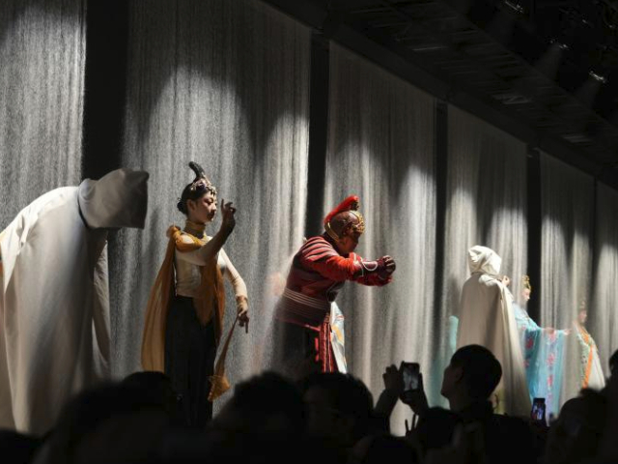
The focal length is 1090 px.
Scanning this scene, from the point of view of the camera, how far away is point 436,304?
31.3ft

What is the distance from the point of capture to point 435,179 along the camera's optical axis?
9.86 m

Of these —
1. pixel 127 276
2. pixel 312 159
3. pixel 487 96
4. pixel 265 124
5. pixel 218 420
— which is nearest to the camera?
pixel 218 420

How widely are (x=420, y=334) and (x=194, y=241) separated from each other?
149 inches

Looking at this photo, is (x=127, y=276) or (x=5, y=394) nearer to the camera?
(x=5, y=394)

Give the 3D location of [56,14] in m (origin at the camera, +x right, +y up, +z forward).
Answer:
(-1.27, 1.09, 5.46)

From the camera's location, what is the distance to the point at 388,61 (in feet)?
30.1

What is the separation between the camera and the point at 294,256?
7098mm

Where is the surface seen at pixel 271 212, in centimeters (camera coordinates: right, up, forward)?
(-24, 13, 700)

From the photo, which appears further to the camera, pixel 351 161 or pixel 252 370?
pixel 351 161

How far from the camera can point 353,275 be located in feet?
22.3

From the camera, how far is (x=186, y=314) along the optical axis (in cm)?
570

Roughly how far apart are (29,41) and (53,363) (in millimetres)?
1739

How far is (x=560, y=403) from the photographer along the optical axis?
12000mm

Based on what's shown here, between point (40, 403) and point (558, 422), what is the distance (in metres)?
2.46

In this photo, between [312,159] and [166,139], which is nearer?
[166,139]

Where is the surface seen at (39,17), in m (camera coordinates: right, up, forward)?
(-1.33, 1.06, 5.36)

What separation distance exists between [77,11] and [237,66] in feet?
4.58

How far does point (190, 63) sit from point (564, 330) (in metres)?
7.45

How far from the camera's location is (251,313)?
686 centimetres

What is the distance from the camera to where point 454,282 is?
976 centimetres

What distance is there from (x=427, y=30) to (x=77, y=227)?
16.6 ft

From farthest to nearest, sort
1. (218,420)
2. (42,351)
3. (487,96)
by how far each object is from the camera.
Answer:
(487,96), (42,351), (218,420)
